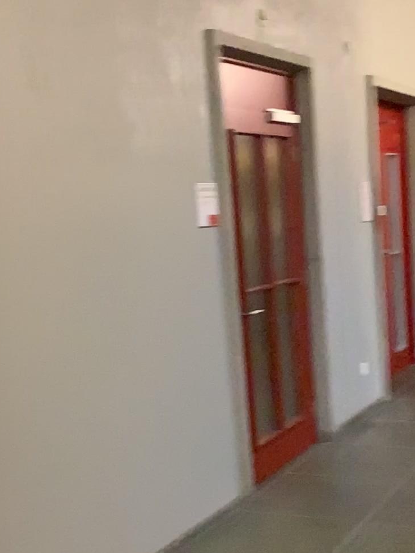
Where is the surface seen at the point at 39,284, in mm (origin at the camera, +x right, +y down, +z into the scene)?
(-638, 32, 3431)

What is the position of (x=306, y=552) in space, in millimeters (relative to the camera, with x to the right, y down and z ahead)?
(446, 1235, 3974)

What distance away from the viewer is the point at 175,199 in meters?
4.42

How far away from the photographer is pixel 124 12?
4.04 m

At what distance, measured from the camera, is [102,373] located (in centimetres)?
380

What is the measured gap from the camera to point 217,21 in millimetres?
4855

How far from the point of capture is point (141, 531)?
157 inches

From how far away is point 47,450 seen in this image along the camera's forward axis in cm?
342

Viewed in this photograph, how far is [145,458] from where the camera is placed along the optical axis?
406 centimetres

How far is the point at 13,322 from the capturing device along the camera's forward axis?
3287 mm

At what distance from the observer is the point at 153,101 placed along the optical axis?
425cm
